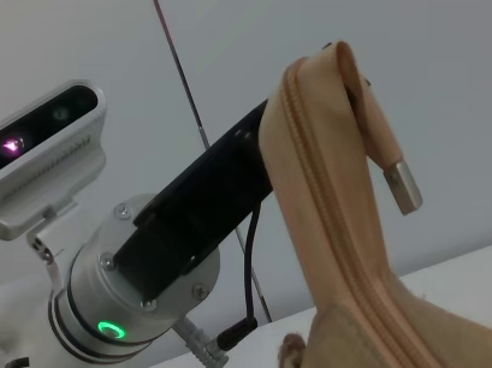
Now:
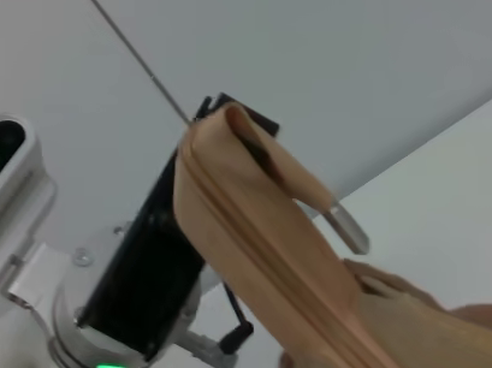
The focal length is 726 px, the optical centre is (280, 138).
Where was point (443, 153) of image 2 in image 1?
[453, 278]
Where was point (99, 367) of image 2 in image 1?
[100, 325]
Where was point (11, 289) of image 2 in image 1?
[38, 235]
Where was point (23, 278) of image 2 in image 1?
[52, 229]
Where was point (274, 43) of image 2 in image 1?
hidden
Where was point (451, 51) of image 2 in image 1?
[482, 183]
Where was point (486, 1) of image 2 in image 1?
out of view
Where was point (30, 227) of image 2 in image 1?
[73, 186]
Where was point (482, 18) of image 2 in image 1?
out of view
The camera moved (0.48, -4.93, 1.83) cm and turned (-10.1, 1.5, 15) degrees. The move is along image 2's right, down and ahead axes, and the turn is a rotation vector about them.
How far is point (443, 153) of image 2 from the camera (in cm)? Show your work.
In image 1: (453, 278)
Lens distortion: small
Without the rotation = (453, 278) rotated by (10.1, -1.5, -15) degrees = (444, 103)
Parallax in y = 103 - 153 = -50 px
Pixels from centre = 103 - 138 = -35 px
Depth = (focal length · move down - pixels from centre · move ahead) / parallax = (726 · (-4.93) - (-35) · 1.83) / (-50) = (-3579.18 - (-64.05)) / (-50) = -3515.13 / (-50) = 70.3 cm
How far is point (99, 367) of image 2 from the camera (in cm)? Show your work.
In image 1: (100, 325)
Lens distortion: small
Without the rotation = (100, 325) rotated by (10.1, -1.5, -15) degrees = (123, 236)
Parallax in y = 236 - 367 = -131 px
Pixels from centre = 236 - 138 = 98 px
Depth = (focal length · move down - pixels from centre · move ahead) / parallax = (726 · (-4.93) - 98 · 1.83) / (-131) = (-3579.18 - 179.34) / (-131) = -3758.52 / (-131) = 28.7 cm
